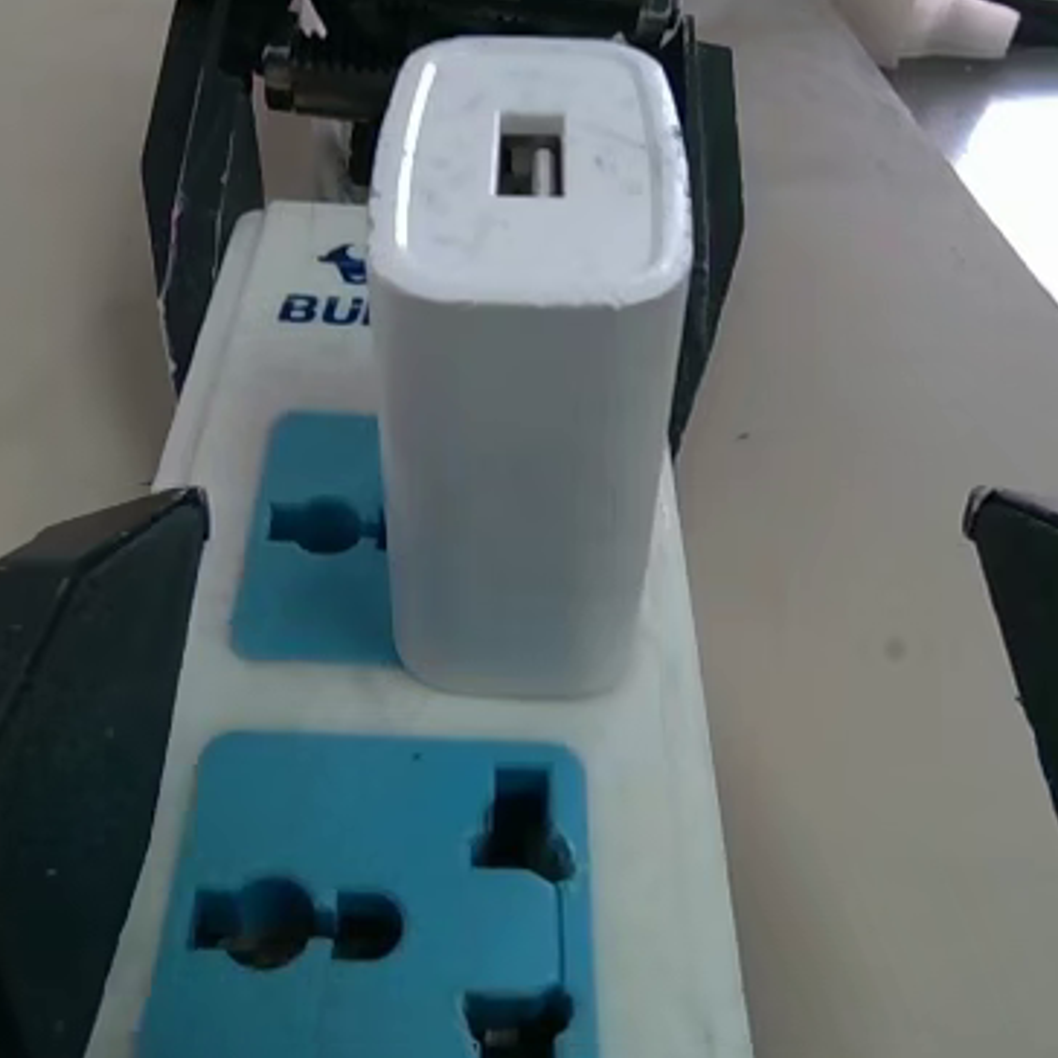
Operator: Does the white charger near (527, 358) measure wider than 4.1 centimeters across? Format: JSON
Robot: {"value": false}
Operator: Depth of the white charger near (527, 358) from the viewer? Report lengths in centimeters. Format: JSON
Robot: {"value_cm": 8.7}
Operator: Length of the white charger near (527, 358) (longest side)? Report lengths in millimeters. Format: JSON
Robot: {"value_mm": 63}
